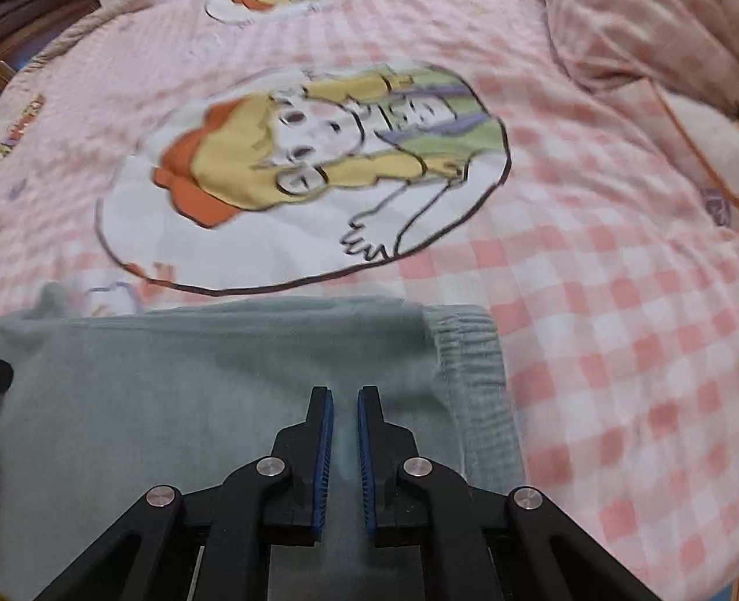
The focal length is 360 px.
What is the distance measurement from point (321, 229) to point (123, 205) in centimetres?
17.6

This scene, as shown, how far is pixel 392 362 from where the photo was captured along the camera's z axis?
4.69 inches

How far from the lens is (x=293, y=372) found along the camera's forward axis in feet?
0.407

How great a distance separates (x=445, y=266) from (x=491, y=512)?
0.389ft

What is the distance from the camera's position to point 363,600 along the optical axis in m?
0.082

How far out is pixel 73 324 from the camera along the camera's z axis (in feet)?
0.455

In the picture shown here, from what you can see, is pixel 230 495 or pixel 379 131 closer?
pixel 230 495

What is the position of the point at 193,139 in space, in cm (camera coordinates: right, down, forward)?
(-15.2, -14.3, 26.4)

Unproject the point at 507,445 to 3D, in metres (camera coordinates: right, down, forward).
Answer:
(0.045, 0.046, 0.102)

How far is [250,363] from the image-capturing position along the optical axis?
0.419 feet

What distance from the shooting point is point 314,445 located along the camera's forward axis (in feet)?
0.275

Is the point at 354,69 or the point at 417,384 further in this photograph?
the point at 354,69

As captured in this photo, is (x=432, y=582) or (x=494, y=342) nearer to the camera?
(x=432, y=582)

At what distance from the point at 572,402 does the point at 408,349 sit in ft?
0.232

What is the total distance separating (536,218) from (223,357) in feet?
0.548

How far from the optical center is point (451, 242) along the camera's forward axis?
172mm

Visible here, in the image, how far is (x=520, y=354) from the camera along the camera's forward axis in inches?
5.37
